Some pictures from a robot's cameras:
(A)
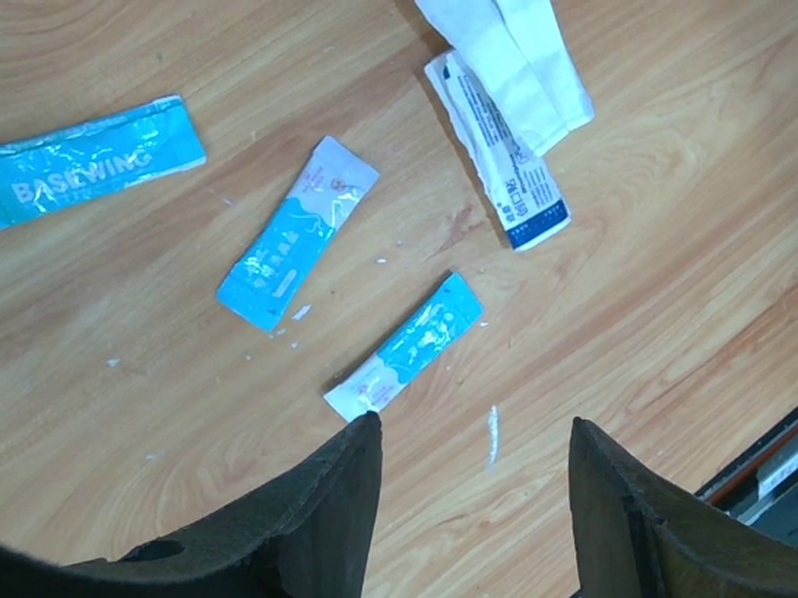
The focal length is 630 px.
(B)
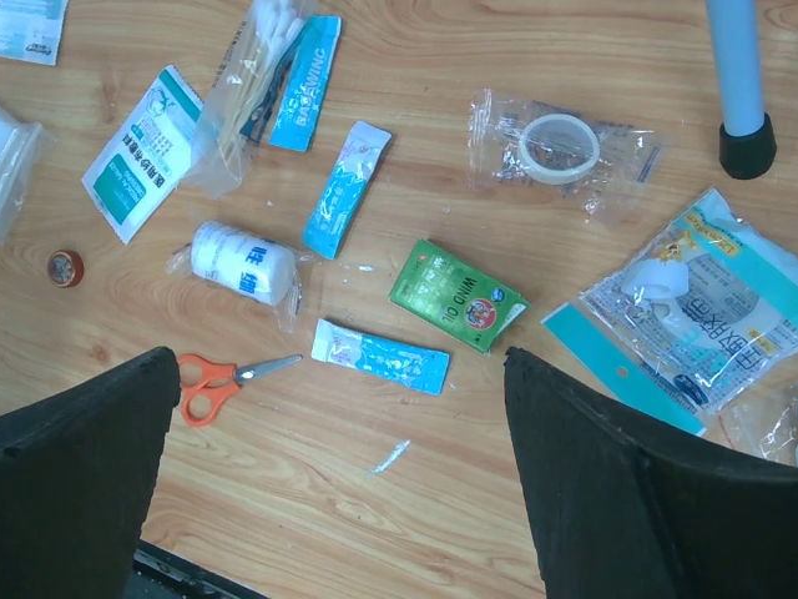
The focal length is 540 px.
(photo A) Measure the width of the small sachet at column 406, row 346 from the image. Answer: about 2.0 cm
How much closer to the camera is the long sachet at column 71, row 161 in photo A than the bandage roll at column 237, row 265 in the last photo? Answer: 8.0 cm
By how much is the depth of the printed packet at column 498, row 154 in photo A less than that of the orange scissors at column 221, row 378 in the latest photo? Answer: 7.6 cm
